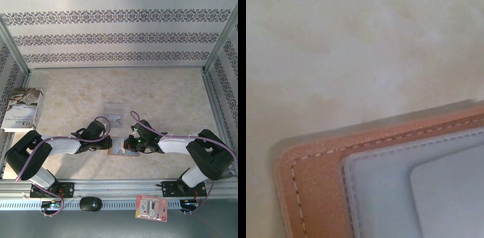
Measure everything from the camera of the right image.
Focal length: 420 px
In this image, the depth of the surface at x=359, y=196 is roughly 9.0 cm.
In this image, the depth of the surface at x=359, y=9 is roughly 9.8 cm.
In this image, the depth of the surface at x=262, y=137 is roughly 8.5 cm.
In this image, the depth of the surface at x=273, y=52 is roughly 8.8 cm.
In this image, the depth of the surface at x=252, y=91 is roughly 8.5 cm.
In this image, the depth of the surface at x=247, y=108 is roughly 8.4 cm.
